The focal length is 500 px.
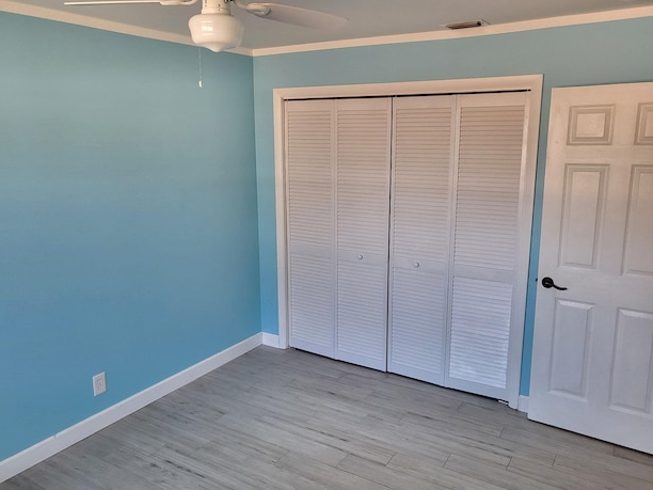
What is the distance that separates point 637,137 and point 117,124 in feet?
9.12

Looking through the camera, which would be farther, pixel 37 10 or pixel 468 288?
pixel 468 288

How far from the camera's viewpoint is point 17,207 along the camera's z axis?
8.10 feet

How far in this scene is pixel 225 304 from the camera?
383 centimetres

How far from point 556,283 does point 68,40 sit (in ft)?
9.66

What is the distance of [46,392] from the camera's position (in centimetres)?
270

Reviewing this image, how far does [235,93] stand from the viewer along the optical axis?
3.66 m

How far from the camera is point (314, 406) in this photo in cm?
328

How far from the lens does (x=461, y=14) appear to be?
8.49 feet

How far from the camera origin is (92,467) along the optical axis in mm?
2679

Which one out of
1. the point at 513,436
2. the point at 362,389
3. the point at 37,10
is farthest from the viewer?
the point at 362,389

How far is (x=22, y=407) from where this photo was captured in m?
2.61

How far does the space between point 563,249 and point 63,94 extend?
2.81 meters

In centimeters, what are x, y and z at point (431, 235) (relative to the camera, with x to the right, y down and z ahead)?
(70, -6, 333)

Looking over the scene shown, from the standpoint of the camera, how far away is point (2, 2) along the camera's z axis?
7.58 ft

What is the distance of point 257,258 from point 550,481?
99.6 inches

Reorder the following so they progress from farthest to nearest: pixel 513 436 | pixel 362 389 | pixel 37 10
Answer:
pixel 362 389
pixel 513 436
pixel 37 10

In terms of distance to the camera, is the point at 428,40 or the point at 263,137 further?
the point at 263,137

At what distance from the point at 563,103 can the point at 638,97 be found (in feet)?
1.12

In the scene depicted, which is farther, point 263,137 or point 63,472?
point 263,137

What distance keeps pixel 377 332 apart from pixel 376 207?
3.02 ft

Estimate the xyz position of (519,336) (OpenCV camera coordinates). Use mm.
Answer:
(1196, 570, 3111)

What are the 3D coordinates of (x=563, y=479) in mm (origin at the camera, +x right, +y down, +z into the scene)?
(1206, 1192, 2543)
